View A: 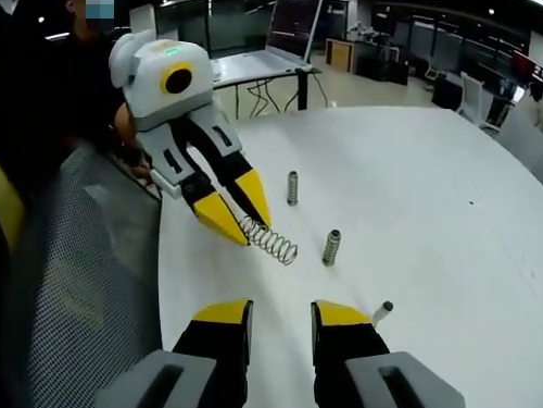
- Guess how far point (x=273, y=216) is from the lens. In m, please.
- approx. 0.35 m
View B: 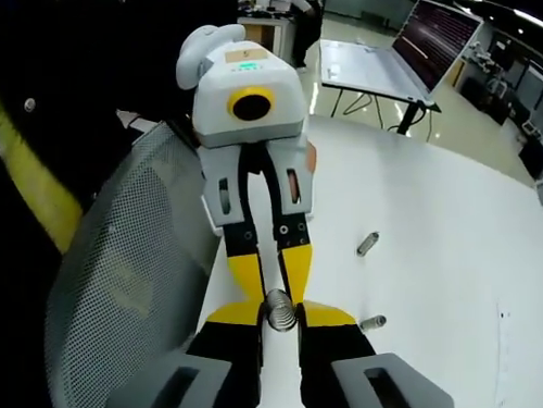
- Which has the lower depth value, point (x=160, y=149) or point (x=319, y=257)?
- point (x=160, y=149)
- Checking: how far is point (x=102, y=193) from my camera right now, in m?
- approx. 0.19 m
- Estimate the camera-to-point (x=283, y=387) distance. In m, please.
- approx. 0.22 m
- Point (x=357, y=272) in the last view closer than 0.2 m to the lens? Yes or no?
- no
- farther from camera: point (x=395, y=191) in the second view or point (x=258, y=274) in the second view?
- point (x=395, y=191) in the second view
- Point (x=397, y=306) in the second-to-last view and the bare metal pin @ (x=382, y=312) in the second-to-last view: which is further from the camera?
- point (x=397, y=306) in the second-to-last view
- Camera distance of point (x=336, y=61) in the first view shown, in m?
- approx. 4.32 m
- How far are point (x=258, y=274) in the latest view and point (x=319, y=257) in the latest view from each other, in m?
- approx. 0.21 m
